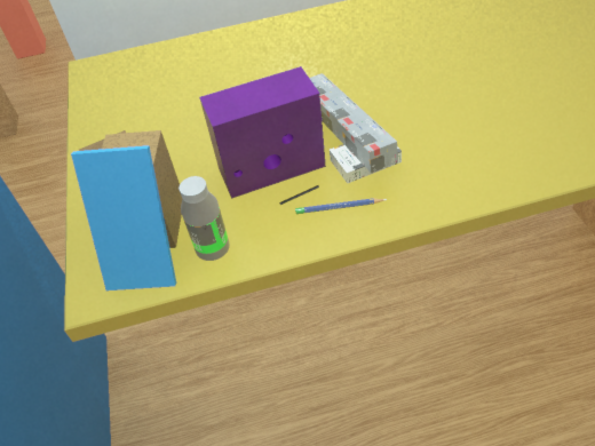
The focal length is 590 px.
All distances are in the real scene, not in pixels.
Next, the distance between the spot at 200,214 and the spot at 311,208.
roughly 15.7 cm
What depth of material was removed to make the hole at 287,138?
roughly 1.5 cm
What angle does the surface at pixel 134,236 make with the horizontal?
roughly 66 deg
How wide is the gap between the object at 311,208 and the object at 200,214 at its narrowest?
roughly 9.2 cm
